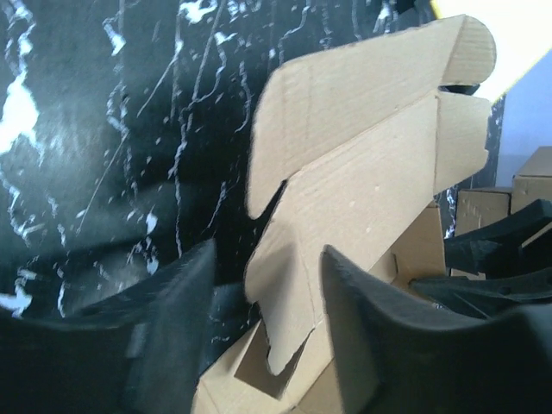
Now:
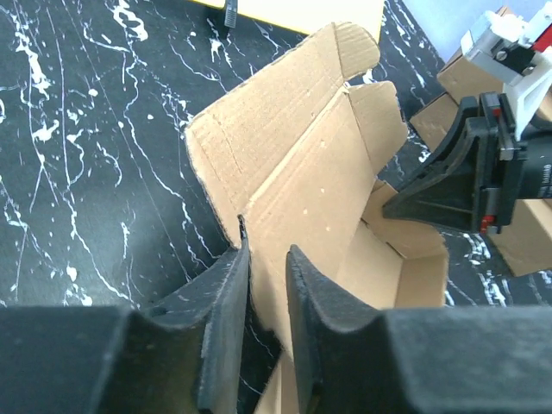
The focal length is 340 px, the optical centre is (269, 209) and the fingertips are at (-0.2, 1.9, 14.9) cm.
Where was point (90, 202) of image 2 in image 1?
[204, 138]
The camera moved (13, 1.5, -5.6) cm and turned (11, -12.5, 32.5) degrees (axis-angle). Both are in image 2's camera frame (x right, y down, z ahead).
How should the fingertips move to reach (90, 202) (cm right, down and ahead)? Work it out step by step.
Match in image 1: (204, 138)
Lens distortion: small
Without the rotation = (204, 138) rotated by (-11, 12.5, -32.5) degrees = (267, 226)
Disparity in x = 267 - 90 = 177 px
Pixels from centre = 267 - 269 = -2 px
Depth = (focal length * move right - pixels from centre * move ahead) / disparity = (340 * 13 - (-2) * (-5.6)) / 177 = (4420 - 11.2) / 177 = 4408.8 / 177 = 24.9 cm
Right of the camera = (x - centre x) * depth / focal length = (90 - 269) * 24.9 / 340 = -13.1 cm
Down from the camera = (y - centre y) * depth / focal length = (202 - 209) * 24.9 / 340 = -0.5 cm
From the fingertips = (right, down, depth) - fingertips = (-13.1, -0.5, 24.9) - (-0.2, 1.9, 14.9) = (-12.9, -2.4, 10.0) cm
Is that point where the fingertips would close? no
